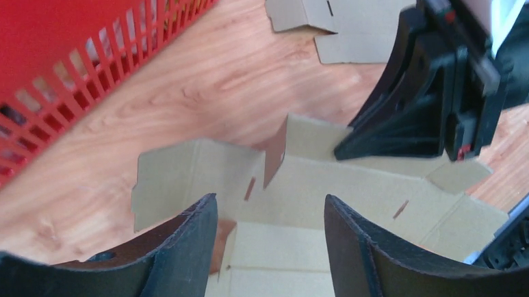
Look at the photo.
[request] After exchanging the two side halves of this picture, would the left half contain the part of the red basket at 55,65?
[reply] No
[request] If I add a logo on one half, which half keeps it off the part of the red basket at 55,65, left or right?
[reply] Right
